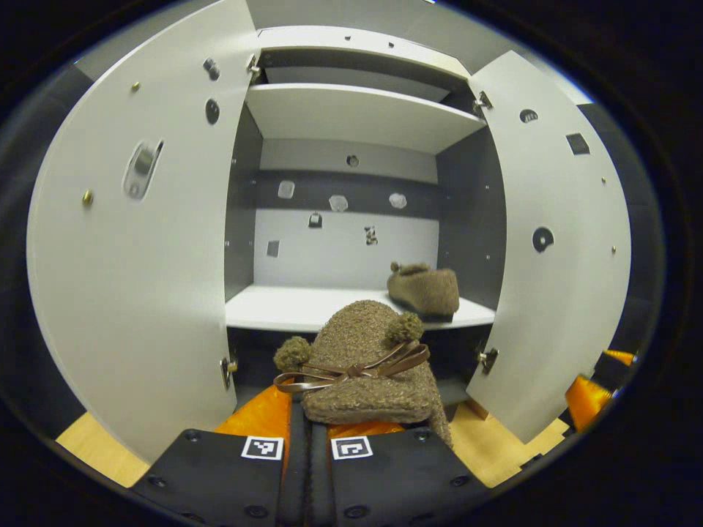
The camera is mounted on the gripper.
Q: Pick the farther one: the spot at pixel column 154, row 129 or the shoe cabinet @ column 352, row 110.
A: The shoe cabinet @ column 352, row 110, I'd say.
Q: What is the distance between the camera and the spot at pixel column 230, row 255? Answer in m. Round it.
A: Roughly 0.36m.
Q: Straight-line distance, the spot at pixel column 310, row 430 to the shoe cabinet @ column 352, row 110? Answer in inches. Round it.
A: My estimate is 21in.
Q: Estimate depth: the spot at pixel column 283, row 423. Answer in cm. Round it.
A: 8cm from the camera.
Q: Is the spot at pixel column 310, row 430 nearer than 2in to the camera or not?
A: No
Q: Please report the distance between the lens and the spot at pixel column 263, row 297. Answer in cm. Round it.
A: Looks like 43cm.
